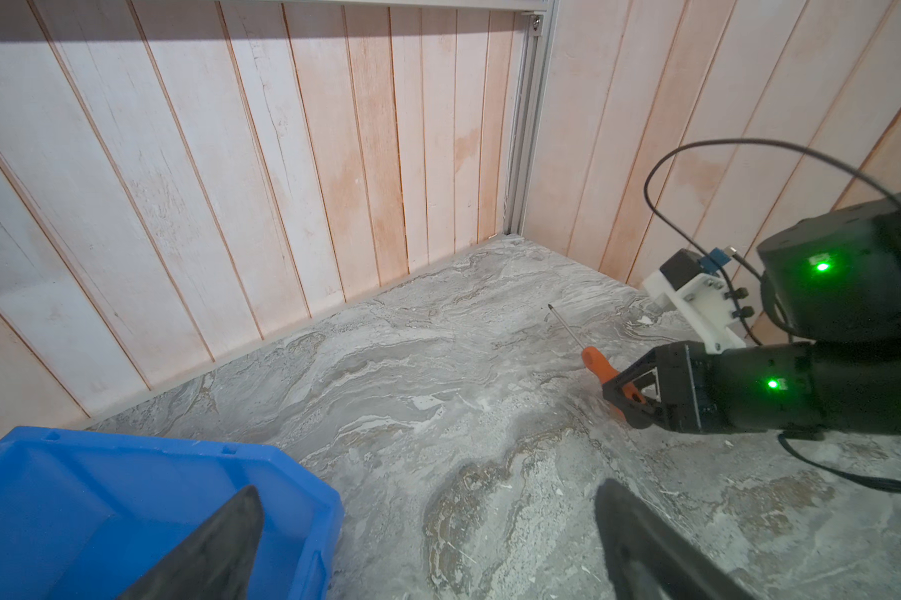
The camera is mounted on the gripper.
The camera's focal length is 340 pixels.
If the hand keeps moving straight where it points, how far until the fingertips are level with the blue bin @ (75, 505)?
Around 12.4 centimetres to go.
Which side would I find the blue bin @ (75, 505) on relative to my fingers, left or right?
left
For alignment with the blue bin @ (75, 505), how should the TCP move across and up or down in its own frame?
It's 29.5 centimetres left and 17.7 centimetres down in the gripper's frame.
